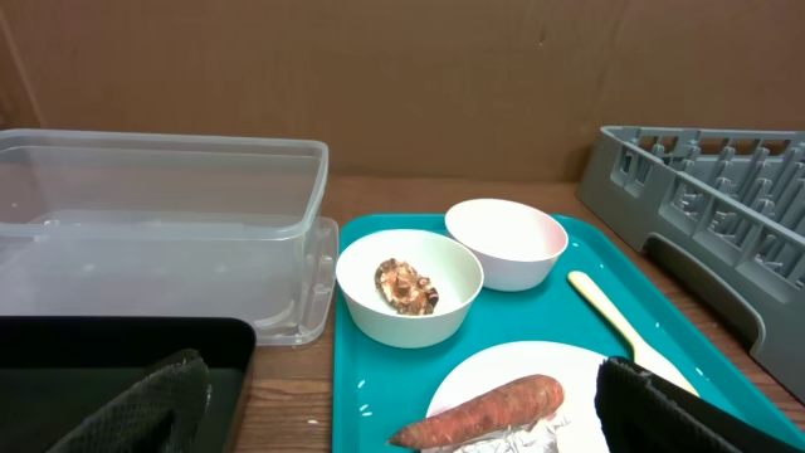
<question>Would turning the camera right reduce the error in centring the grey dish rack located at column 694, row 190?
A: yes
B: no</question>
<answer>A</answer>
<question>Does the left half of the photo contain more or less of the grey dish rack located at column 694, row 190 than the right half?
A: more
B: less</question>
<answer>B</answer>
